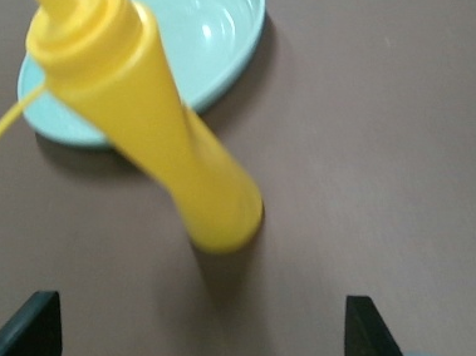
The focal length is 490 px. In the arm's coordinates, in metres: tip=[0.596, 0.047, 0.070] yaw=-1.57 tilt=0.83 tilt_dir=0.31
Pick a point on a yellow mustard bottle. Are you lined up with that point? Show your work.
Yellow mustard bottle: at (92, 38)
Where the gripper would land if it went straight down: (265, 353)
Error right in the picture ≈ -0.006 m
Error up in the picture ≈ 0.052 m
Picture right, in the arm's axes = (cos(yaw), sin(yaw)) = (cos(-1.57), sin(-1.57)) = (0.001, -1.000)
Picture up, in the arm's axes = (-sin(yaw), cos(yaw)) = (1.000, 0.001)
Move = error right * picture right + error up * picture up = -0.006 * (0.001, -1.000) + 0.052 * (1.000, 0.001) = (0.052, 0.006) m
New position = tip + move = (0.596, 0.047) + (0.052, 0.006) = (0.648, 0.053) m
Distance to move = sqrt(0.052^2 + 0.006^2) = 0.052 m
Lined up (within 0.02 m)? 0.052 >= 0.02, so no
